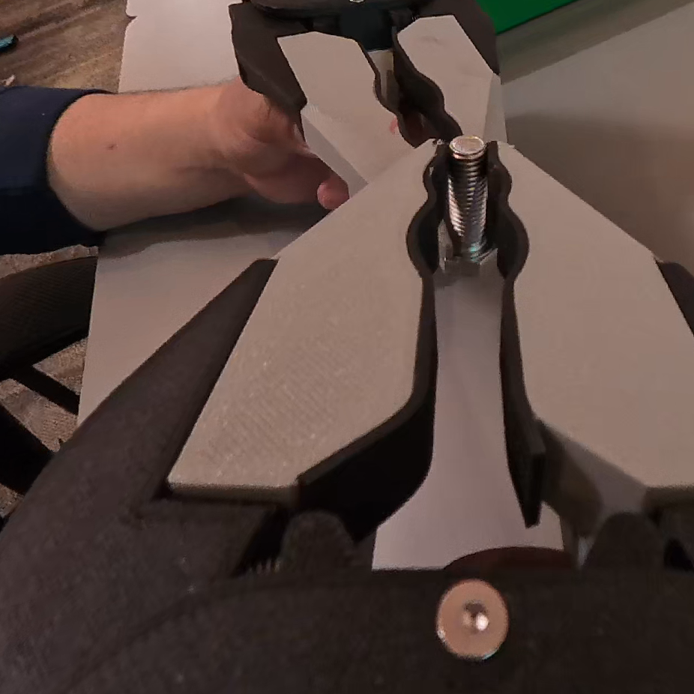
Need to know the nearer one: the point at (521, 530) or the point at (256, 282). The point at (256, 282).
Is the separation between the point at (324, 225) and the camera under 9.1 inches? Yes.
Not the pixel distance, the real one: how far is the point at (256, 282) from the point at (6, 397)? 62.0 inches.
